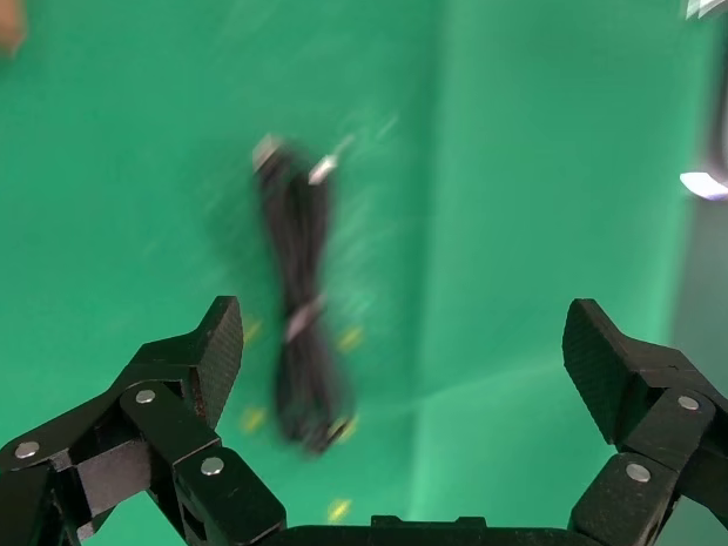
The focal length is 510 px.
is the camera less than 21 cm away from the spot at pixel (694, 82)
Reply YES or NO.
NO

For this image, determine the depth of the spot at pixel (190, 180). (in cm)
30.6 cm

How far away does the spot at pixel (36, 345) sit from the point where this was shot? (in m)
0.320 m

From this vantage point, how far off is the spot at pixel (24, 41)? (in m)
0.296 m

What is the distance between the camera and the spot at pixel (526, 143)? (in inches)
11.9 in

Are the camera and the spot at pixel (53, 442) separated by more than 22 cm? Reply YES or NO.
NO

